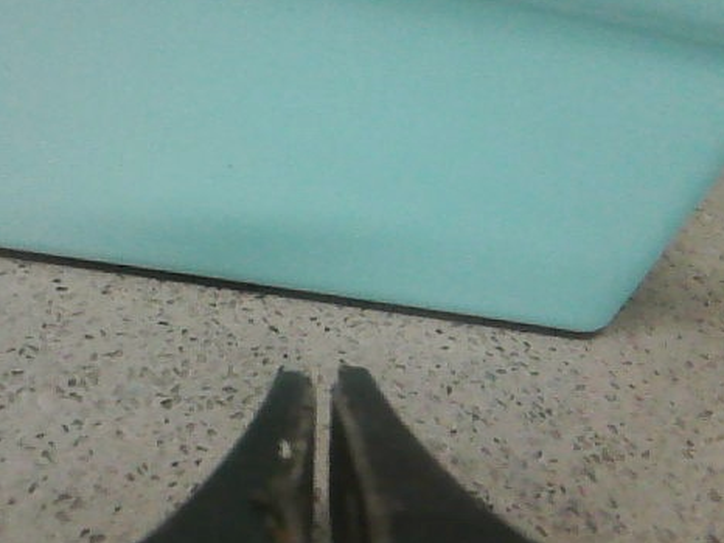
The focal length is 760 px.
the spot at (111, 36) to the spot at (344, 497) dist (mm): 101
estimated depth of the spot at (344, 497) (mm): 97
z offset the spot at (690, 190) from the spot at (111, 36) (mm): 34
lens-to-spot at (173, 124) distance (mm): 162
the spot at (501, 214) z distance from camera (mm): 184
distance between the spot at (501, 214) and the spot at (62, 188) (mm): 102
